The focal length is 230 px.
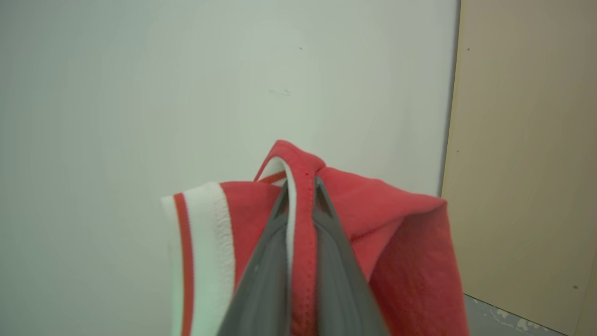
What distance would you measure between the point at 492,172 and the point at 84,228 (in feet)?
3.648

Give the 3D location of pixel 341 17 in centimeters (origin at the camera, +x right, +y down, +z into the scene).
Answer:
(11.3, -42.8, 58.8)

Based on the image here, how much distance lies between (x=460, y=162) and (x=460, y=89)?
27.3cm

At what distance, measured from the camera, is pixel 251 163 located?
19.67 inches

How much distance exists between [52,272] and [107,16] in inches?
15.28

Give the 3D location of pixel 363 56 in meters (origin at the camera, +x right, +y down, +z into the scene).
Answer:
(0.190, -0.361, 0.655)

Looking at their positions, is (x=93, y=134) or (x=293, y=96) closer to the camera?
(x=93, y=134)

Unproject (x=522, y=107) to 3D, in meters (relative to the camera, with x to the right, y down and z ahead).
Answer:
(0.725, -0.231, 0.694)

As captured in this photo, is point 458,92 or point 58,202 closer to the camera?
point 58,202

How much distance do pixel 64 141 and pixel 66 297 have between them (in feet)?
0.764

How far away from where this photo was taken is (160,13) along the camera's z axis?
0.363 m

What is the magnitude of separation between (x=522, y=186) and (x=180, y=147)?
1.017 meters

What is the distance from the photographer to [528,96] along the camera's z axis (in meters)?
0.682

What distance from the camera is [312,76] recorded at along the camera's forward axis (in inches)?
22.33

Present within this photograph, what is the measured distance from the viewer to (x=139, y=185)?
0.368 m

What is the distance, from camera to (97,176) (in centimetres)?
33.1

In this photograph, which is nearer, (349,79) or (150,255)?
(150,255)

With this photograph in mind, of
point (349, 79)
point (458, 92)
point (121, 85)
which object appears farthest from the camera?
point (458, 92)

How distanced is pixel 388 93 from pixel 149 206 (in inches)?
28.95

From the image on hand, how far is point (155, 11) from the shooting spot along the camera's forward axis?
35.8cm

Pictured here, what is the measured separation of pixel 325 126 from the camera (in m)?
0.614

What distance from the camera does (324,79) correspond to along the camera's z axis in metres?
0.585

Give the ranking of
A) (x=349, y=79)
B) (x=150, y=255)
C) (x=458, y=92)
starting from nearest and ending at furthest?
(x=150, y=255) < (x=349, y=79) < (x=458, y=92)
